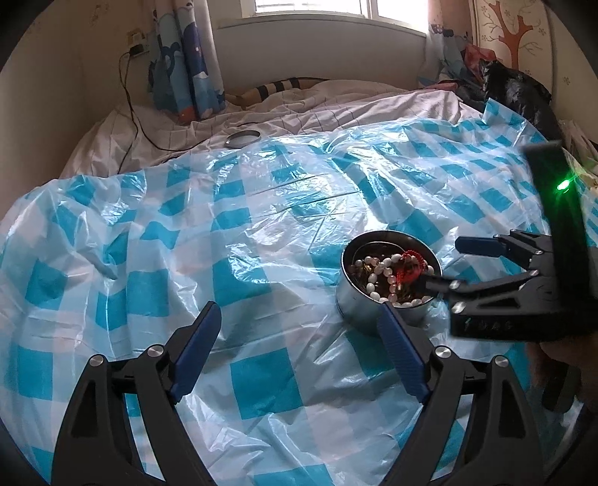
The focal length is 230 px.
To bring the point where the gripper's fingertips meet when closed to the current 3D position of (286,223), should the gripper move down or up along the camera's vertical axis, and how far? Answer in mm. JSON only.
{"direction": "up", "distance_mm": 60}

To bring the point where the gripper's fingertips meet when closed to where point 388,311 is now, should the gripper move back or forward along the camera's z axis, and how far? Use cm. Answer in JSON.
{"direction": "back", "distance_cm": 2.3}

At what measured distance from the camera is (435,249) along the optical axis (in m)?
0.241

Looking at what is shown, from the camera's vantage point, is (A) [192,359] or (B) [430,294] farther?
(B) [430,294]

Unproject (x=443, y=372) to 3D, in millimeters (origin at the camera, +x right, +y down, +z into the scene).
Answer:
(51, 45, 59)

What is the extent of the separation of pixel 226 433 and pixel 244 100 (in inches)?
36.90

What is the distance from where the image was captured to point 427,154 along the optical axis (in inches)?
17.07

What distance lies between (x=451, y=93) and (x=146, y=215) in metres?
1.223

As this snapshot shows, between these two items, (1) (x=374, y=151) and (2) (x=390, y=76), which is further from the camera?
(2) (x=390, y=76)

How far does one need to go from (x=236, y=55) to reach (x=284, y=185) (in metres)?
0.772

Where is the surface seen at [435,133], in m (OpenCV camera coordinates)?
(0.385, -0.304, 0.501)

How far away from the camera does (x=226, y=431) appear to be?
0.134 meters

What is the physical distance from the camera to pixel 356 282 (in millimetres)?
205

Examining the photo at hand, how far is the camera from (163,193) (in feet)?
1.342

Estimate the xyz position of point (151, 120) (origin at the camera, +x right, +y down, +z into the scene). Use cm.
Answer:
(-47.1, -39.7, 55.9)

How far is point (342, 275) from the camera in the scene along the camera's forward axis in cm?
19.3

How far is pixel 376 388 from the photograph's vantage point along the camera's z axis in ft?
0.493

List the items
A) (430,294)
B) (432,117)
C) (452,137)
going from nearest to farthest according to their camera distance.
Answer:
(430,294) → (452,137) → (432,117)

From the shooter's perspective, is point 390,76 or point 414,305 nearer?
point 414,305

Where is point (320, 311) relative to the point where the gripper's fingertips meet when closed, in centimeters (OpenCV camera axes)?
(2.1, 2.7, 7.4)

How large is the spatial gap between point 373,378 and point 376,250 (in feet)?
0.409

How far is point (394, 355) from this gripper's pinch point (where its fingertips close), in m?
0.063

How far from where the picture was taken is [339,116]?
61.2 centimetres

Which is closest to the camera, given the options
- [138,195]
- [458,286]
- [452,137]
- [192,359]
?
[192,359]

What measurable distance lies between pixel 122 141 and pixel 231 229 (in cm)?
51.8

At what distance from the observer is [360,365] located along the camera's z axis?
16.7 cm

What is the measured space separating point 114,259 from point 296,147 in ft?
1.404
